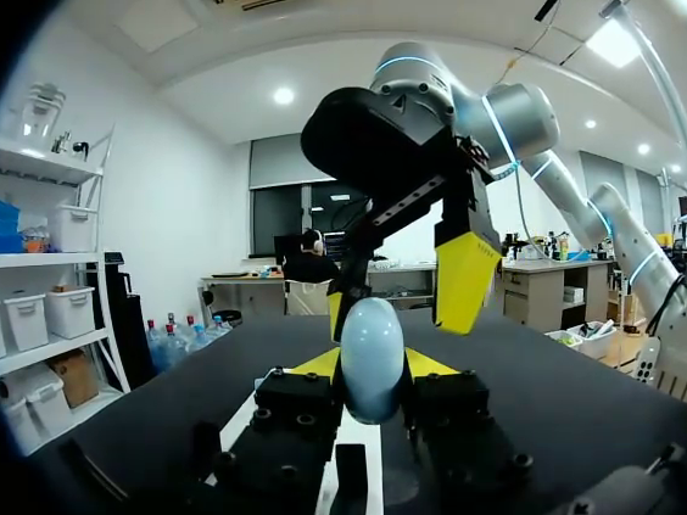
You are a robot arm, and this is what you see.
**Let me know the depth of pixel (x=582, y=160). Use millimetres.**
~2279 mm

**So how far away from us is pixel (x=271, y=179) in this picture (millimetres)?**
~3046 mm

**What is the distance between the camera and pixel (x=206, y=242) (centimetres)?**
~259.1 cm

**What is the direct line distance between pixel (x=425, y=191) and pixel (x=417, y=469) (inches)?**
~8.6 in

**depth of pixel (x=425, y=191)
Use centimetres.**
~15.7 cm

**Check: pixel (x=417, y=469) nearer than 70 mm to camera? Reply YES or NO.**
NO

